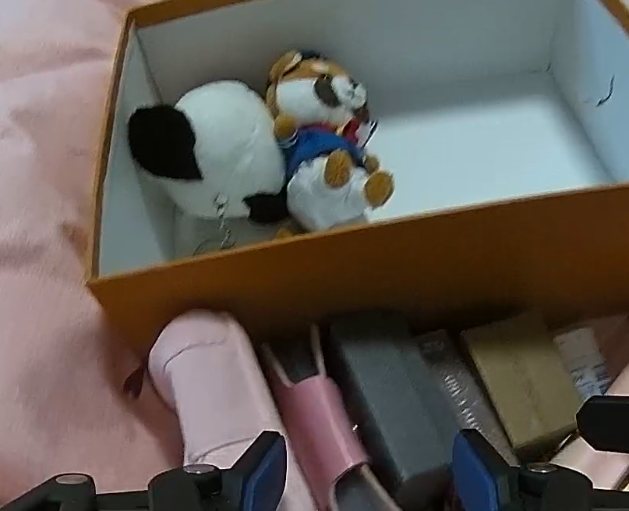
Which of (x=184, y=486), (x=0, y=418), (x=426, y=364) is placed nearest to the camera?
(x=184, y=486)

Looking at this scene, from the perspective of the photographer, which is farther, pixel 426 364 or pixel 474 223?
pixel 426 364

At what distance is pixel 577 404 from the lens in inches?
9.13

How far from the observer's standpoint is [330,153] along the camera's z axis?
324 mm

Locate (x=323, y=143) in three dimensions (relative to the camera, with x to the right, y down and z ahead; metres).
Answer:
(0.005, -0.064, 0.326)

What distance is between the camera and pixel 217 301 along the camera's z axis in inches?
8.72

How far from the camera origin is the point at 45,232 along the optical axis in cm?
24.4

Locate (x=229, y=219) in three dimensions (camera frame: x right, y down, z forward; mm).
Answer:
(-52, -22, 351)

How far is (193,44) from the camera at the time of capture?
35.2 cm

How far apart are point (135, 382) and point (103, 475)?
0.180 feet

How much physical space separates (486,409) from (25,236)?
215mm

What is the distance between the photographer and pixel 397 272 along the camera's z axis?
8.81 inches

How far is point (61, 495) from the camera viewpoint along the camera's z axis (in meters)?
0.09

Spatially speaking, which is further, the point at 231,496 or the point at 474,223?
the point at 474,223

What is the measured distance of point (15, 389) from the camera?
19.1cm

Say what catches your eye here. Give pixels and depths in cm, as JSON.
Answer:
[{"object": "gold box", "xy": [517, 377], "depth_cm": 23.9}, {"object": "grey box", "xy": [393, 400], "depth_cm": 21.7}, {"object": "pink case", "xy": [332, 432], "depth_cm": 21.1}, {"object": "black-and-white plush", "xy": [213, 150], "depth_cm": 30.3}, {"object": "orange box", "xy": [425, 260], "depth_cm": 22.0}, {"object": "blue suit", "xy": [322, 135], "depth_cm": 33.1}]

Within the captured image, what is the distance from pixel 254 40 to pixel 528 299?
23.6 cm

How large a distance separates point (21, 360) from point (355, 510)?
0.14m
